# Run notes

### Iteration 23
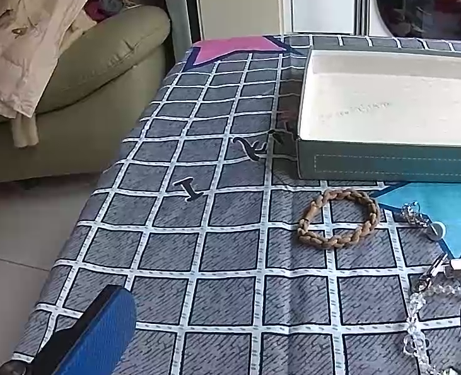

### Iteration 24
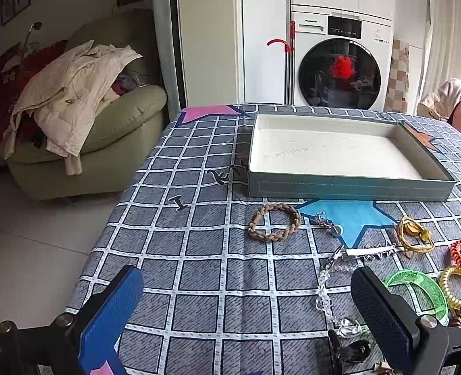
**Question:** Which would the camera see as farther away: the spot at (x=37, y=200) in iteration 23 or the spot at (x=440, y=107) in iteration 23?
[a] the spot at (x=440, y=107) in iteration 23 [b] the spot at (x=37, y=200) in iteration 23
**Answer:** [b]

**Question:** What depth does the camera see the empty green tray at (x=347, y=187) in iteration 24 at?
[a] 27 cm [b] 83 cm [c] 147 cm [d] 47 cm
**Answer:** [a]

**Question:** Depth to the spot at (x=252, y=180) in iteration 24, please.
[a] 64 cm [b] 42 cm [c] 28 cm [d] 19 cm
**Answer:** [c]

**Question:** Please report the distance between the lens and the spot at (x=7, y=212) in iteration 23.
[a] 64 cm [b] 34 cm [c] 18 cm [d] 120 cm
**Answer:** [d]

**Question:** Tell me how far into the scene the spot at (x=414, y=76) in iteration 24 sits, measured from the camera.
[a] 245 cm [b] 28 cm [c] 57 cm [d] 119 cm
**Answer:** [d]

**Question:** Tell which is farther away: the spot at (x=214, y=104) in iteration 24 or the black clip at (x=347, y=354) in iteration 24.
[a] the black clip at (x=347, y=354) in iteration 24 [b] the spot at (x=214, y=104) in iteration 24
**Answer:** [b]

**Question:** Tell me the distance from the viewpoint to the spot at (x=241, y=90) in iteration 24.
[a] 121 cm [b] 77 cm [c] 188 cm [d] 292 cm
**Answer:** [a]

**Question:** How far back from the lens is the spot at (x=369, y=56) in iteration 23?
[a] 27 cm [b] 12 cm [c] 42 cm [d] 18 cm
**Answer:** [c]

